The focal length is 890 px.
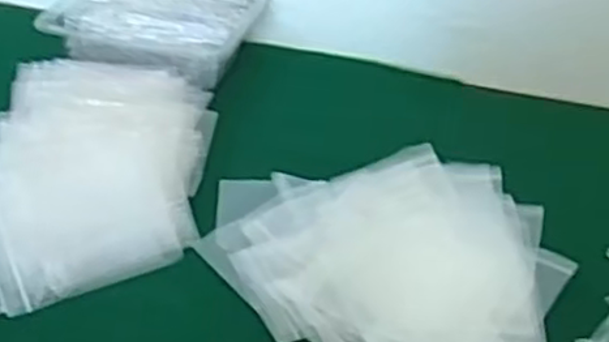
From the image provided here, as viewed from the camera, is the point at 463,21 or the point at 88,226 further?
the point at 463,21

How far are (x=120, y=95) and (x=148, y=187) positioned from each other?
0.327 ft

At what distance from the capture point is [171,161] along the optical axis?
2.087 ft

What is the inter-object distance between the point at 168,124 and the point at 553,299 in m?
0.30

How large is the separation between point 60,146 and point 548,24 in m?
0.58

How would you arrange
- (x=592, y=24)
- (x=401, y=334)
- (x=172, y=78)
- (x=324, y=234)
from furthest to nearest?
1. (x=592, y=24)
2. (x=172, y=78)
3. (x=324, y=234)
4. (x=401, y=334)

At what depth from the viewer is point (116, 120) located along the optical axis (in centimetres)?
65.2

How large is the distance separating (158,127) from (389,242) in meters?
0.19

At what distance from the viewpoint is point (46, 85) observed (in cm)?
69.1

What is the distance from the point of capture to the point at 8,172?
59.0 centimetres

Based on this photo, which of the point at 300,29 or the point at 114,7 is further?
the point at 300,29

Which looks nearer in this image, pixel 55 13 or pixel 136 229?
pixel 136 229

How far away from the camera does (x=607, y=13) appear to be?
0.94 m

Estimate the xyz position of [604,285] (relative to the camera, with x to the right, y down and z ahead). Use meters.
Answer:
(0.203, 0.077, 0.596)

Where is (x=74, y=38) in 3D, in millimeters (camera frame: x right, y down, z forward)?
(-196, -113, 763)

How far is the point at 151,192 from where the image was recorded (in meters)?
0.61

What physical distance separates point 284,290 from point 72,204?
0.15 meters

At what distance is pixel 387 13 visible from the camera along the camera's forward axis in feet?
3.33

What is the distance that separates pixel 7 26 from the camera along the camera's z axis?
2.746 feet

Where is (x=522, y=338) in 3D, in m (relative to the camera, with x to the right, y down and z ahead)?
(0.136, 0.105, 0.548)

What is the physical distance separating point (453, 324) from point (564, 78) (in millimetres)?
494

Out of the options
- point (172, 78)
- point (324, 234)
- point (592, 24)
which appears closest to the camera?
point (324, 234)

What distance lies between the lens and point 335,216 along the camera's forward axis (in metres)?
0.63
